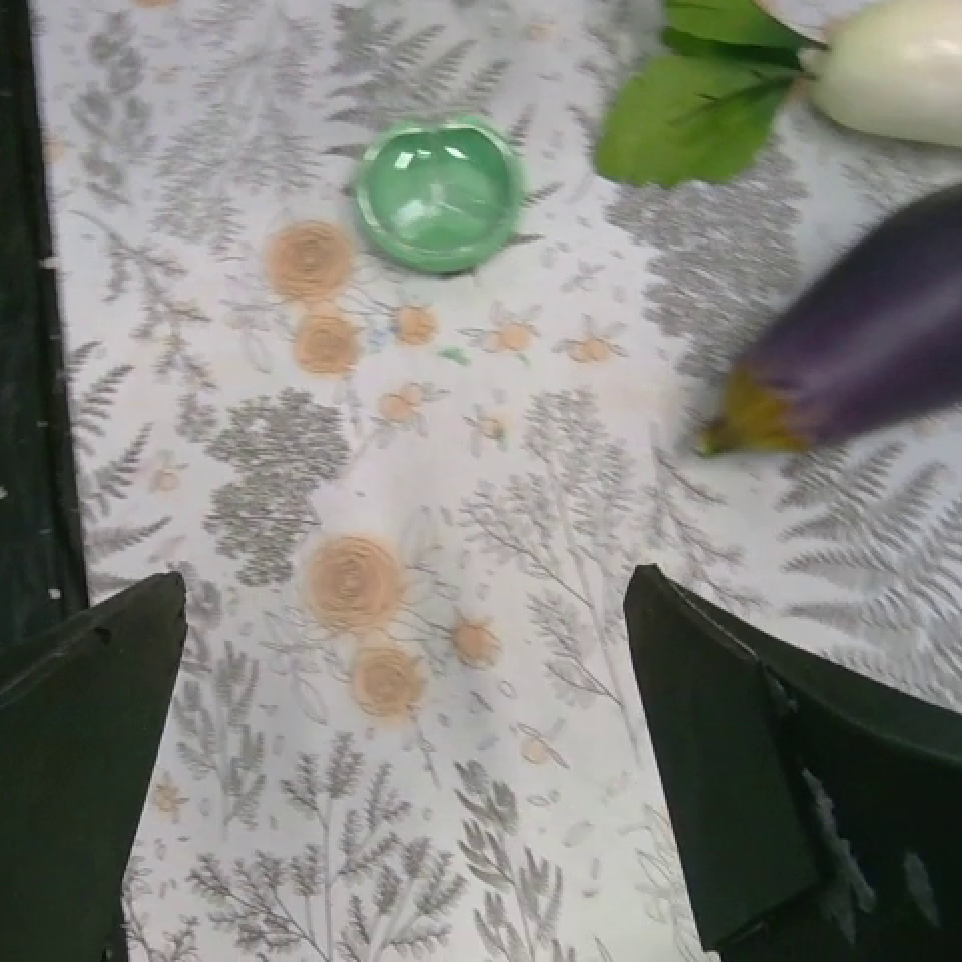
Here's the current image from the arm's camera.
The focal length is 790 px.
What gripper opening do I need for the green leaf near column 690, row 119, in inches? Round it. Approximately 2 inches.
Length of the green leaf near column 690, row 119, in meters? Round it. Approximately 0.07 meters.
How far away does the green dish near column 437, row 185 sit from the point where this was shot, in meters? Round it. Approximately 0.35 meters.
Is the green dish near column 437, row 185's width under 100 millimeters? Yep.
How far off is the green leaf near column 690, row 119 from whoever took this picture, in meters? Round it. Approximately 0.35 meters.
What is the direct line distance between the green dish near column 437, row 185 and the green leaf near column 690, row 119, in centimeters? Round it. Approximately 12 centimeters.
